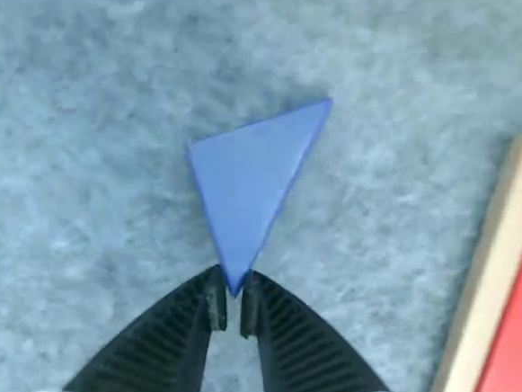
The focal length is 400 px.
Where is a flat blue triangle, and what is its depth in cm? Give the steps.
Location: (252, 173)
Endpoints: (188, 150), (284, 198)
Span in pixels = √((284 − 188)² + (198 − 150)²) = 107 px
Physical span ≈ 3.3 cm
Distance = focal length × physical span ÷ span in pixels = 400 × 3.3 ÷ 107 = 12.3 cm
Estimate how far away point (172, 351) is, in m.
0.090
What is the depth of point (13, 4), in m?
0.127
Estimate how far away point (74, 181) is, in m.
0.139
